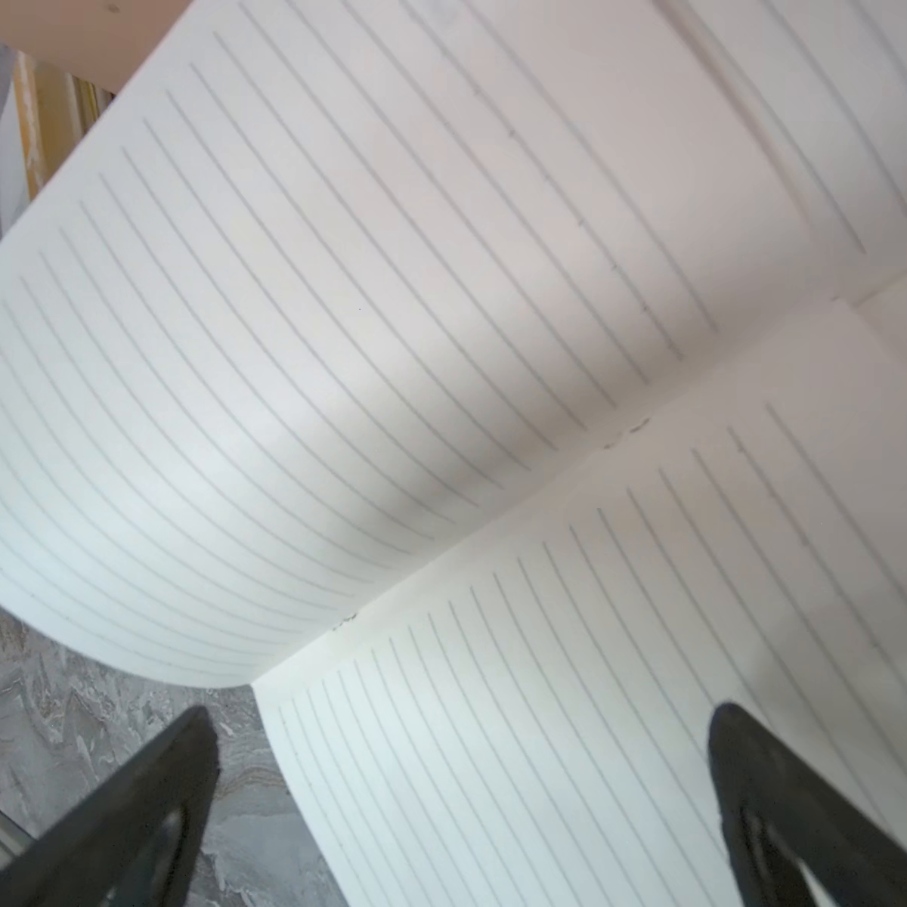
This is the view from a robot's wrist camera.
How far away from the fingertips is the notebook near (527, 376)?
approximately 2.6 inches
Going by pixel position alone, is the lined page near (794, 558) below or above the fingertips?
above
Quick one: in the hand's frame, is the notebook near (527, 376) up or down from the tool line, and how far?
2.1 inches up
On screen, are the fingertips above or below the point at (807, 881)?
above
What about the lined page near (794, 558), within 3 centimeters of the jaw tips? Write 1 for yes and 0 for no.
0
